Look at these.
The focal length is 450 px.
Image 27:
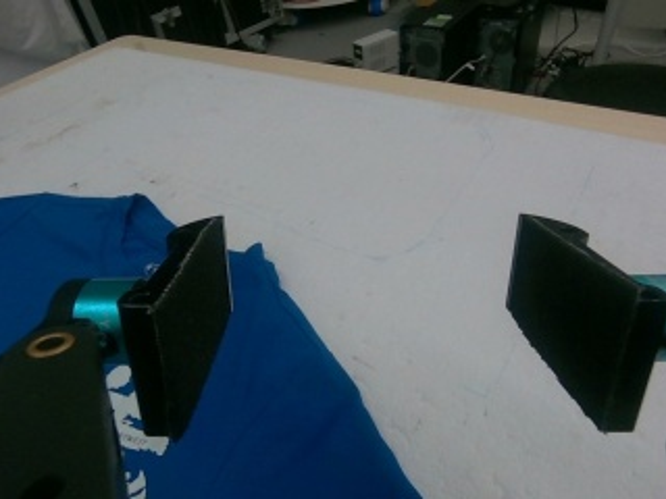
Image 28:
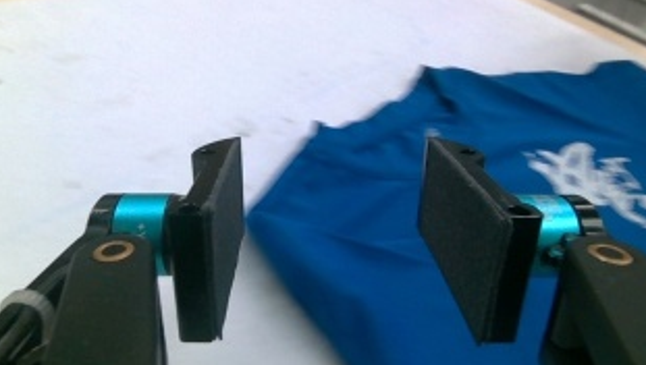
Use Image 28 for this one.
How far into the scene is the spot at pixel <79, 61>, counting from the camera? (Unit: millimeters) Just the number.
277
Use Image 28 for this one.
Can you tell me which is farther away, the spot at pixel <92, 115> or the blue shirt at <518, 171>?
blue shirt at <518, 171>
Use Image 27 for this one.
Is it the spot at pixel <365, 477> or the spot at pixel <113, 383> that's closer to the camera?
spot at pixel <365, 477>
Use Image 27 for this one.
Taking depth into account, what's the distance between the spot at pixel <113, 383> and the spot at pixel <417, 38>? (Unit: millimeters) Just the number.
1578
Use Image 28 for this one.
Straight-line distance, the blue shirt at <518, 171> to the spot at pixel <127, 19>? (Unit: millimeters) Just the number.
292
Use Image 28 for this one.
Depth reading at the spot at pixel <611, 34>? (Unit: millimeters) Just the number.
509
